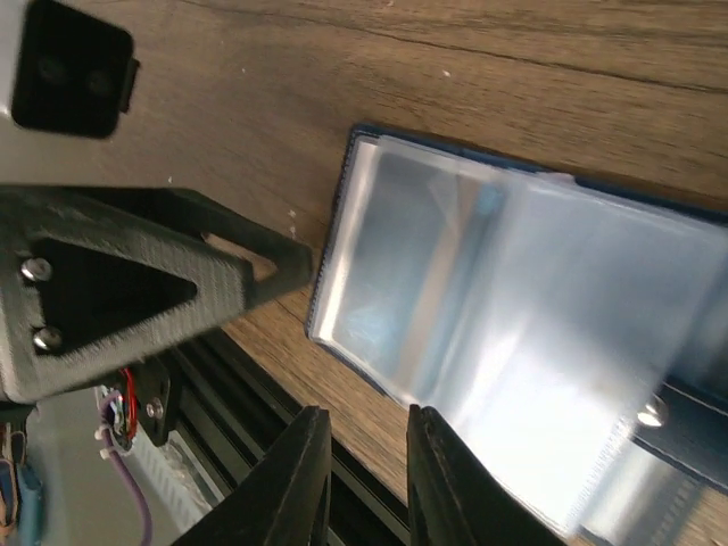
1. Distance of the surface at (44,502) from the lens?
60.7 centimetres
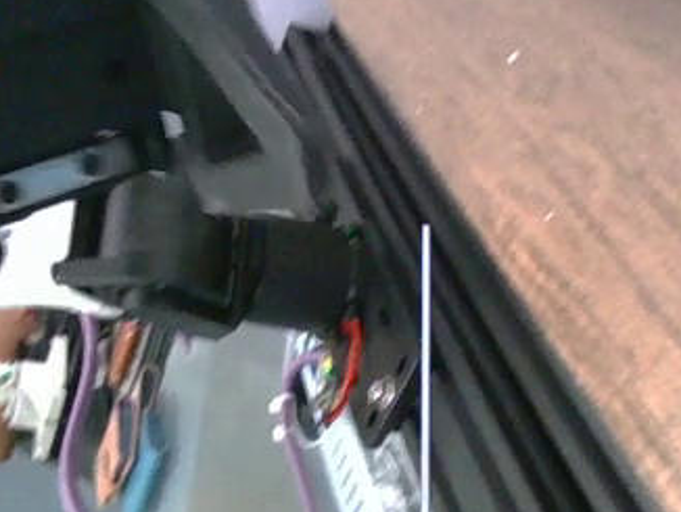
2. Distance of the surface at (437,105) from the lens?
42.7 centimetres
